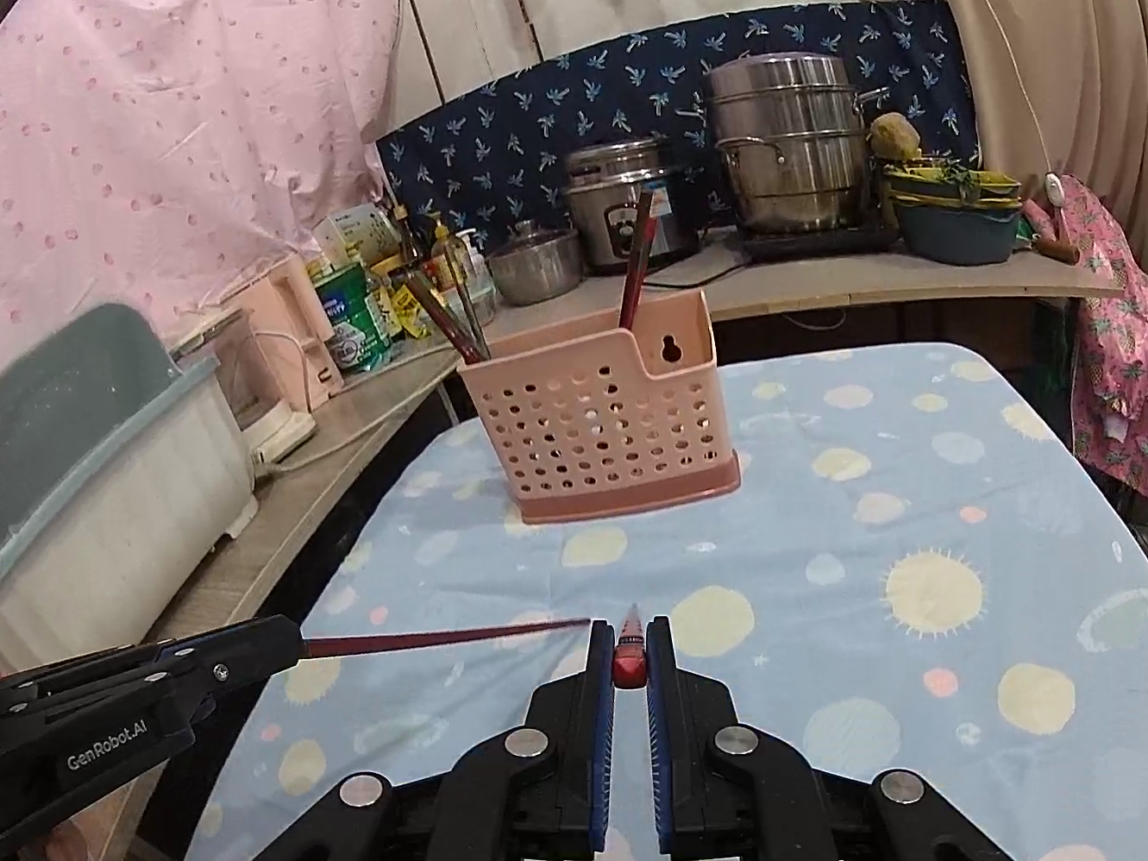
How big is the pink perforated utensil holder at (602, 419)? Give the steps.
True size ~ 17.9 cm
Opposite edges: (490, 438), (720, 388)
Size in the image = sqrt((720 - 490)**2 + (438 - 388)**2) = 235 px
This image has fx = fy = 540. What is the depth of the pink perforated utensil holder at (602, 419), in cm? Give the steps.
Distance = focal length * true size / size in the image = 540 * 17.9 / 235 = 41.1 cm
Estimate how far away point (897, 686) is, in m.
0.244
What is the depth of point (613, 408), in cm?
38.0
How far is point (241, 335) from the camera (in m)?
0.579
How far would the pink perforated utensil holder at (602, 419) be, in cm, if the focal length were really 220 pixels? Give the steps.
Distance = focal length * true size / size in the image = 220 * 17.9 / 235 = 16.8 cm
